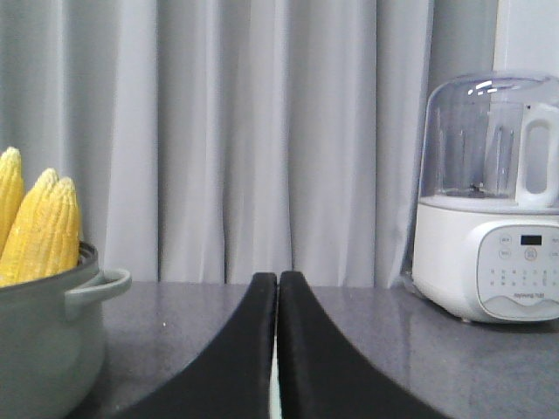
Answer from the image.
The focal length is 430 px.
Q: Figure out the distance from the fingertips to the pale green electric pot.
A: My estimate: 288 mm.
